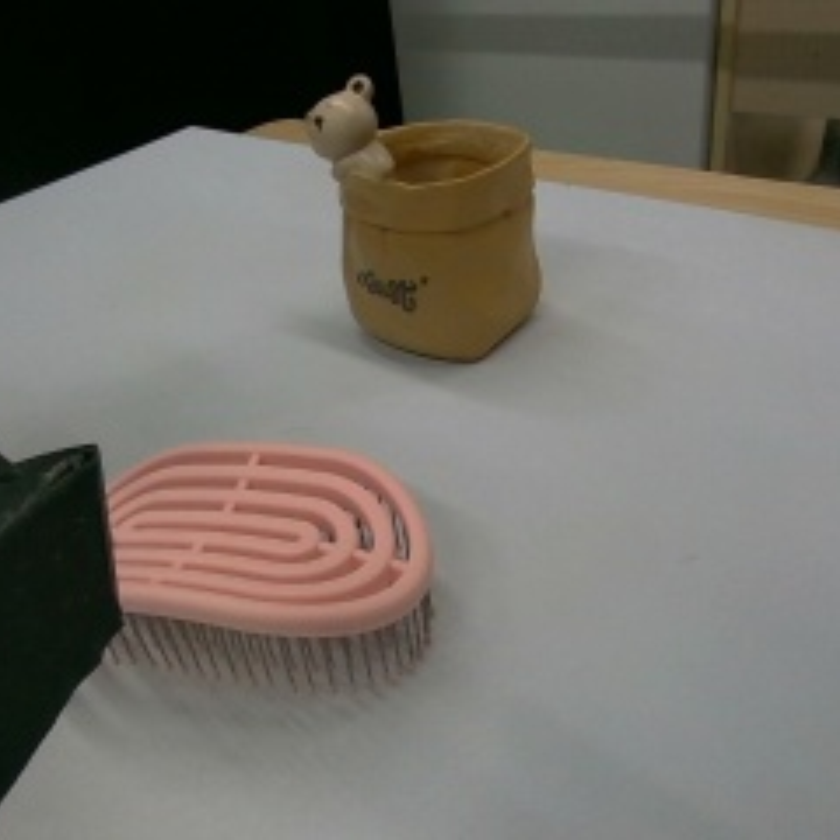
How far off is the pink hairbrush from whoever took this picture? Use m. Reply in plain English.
The estimated depth of the pink hairbrush from the camera is 0.204 meters.

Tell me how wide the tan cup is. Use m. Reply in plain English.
For the tan cup, the width is 0.075 meters.

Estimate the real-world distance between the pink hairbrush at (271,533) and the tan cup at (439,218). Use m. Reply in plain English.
The vector from the pink hairbrush at (271,533) to the tan cup at (439,218) has a length of 0.134 meters.

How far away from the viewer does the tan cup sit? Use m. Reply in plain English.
The tan cup sits 0.275 meters from the camera.

